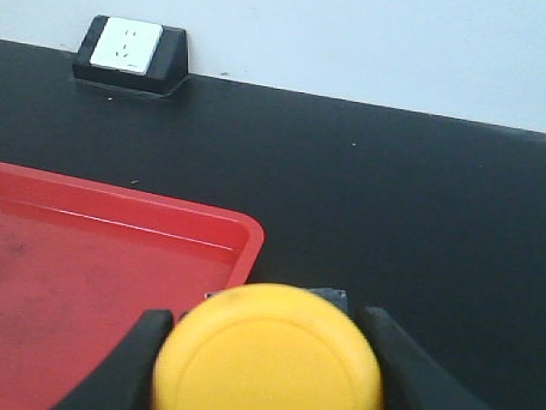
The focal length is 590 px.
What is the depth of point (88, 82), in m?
0.867
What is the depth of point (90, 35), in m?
0.879
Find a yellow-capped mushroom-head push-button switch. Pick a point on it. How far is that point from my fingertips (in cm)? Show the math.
Where the fingertips would meet: pixel (263, 353), depth ≈ 12.0 cm
Yellow-capped mushroom-head push-button switch: pixel (267, 409), depth ≈ 8.7 cm
Ahead = object depth - fingertip depth = 8.7 - 12.0 = -3.3 cm
Right of the fingertips ≈ 0.1 cm
Down from the fingertips ≈ 0.0 cm
Total distance = √(ahead² + right² + down²) = √((-3.3)² + 0.1² + 0.0²) = 3.3 cm
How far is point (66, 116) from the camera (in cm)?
77.8
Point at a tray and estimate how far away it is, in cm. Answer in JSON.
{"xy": [62, 259], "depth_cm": 55.0}
